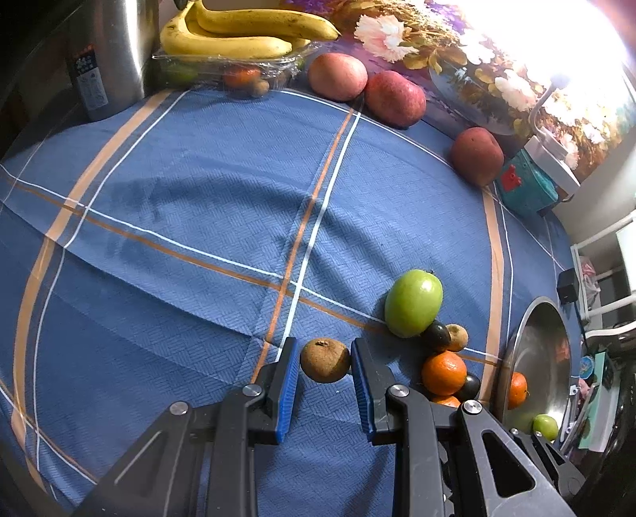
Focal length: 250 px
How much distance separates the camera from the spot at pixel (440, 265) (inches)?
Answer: Around 8.0 inches.
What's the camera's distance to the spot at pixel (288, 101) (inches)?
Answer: Around 8.7 inches.
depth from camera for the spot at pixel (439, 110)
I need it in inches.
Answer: Around 10.5 inches.
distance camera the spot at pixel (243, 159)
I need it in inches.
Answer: Around 7.2 inches.
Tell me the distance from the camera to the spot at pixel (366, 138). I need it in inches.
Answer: Around 9.1 inches.
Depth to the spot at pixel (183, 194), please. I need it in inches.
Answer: Around 6.3 inches.
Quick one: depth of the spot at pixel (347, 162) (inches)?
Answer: Around 8.4 inches.
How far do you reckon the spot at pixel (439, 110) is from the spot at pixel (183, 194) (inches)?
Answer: Around 14.0 inches.
